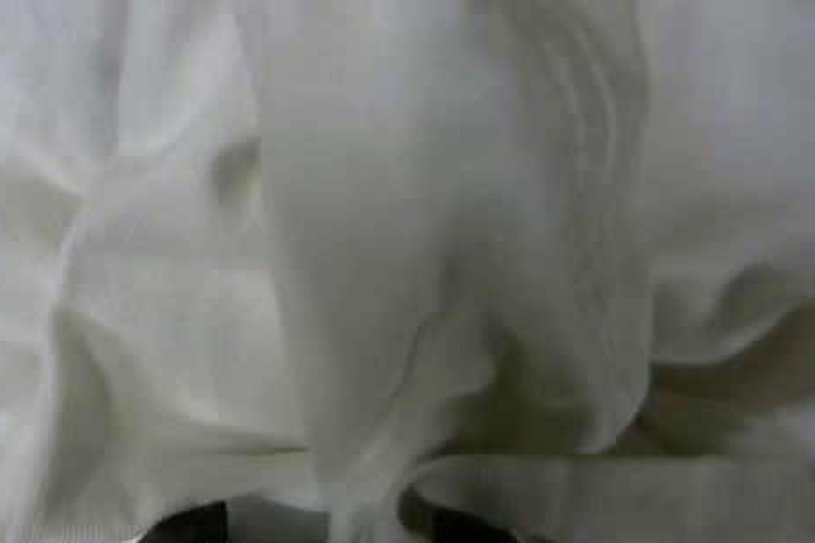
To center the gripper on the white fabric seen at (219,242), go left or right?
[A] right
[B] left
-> [B] left
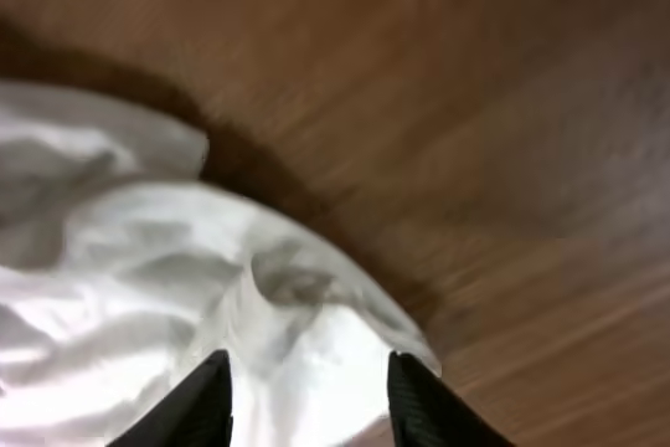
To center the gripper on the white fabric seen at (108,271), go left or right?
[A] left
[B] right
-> [A] left
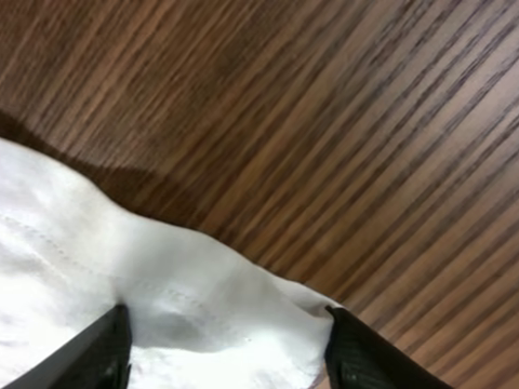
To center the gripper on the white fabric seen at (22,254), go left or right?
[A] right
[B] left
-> [B] left
